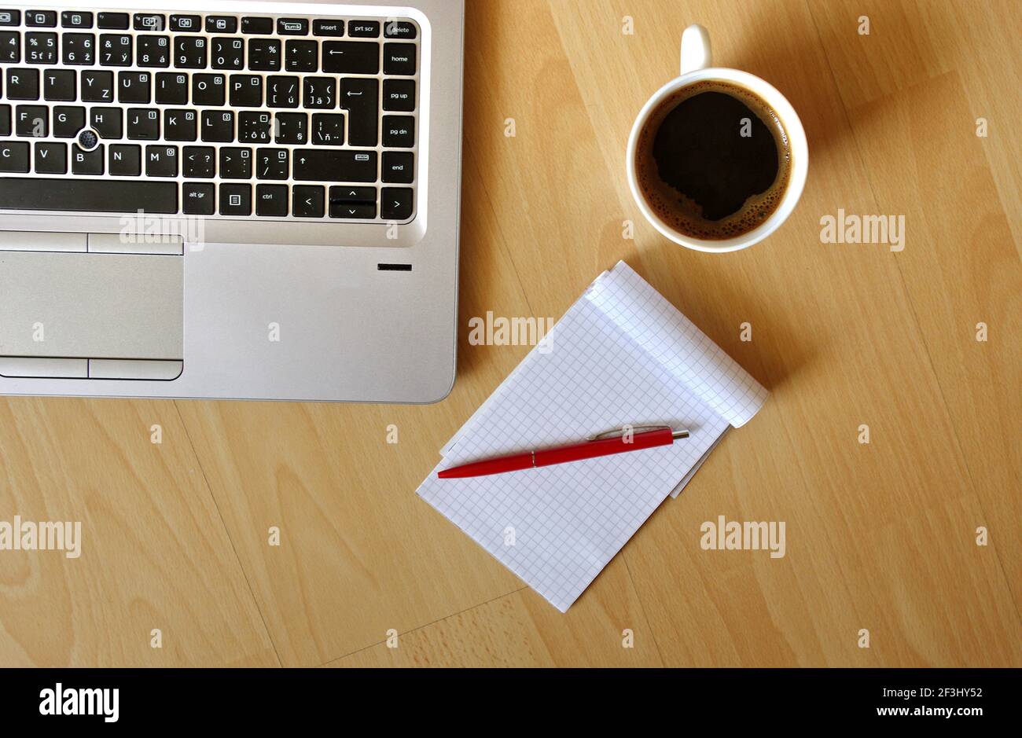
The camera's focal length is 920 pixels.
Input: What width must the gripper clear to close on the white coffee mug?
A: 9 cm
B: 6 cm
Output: A
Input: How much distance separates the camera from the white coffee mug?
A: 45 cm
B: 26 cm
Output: A
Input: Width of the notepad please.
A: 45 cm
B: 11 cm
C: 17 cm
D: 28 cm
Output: B
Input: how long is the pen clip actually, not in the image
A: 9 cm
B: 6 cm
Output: B
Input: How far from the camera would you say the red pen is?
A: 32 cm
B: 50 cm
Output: B
